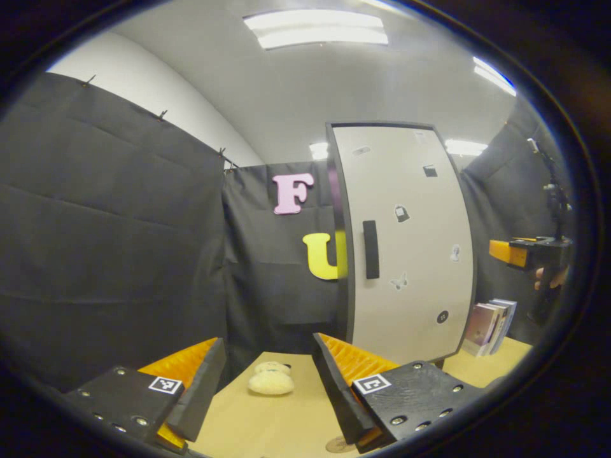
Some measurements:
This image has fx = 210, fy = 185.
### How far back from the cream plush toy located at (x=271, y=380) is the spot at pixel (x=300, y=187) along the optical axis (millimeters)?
From the viewpoint, the spot at pixel (x=300, y=187) is farther than the cream plush toy located at (x=271, y=380) by approximately 940 millimeters.

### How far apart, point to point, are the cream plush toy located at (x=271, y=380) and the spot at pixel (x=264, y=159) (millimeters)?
The vector from the cream plush toy located at (x=271, y=380) to the spot at pixel (x=264, y=159) has a length of 3703 millimeters.

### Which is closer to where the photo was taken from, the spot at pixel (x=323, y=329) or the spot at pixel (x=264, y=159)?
Comparing how far the spot at pixel (x=323, y=329) and the spot at pixel (x=264, y=159) are from the camera, the nearer is the spot at pixel (x=323, y=329).

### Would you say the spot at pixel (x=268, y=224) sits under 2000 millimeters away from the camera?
yes

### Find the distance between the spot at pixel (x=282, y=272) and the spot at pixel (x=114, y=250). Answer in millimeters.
distance from the spot at pixel (x=282, y=272) to the spot at pixel (x=114, y=250) is roughly 835 millimeters

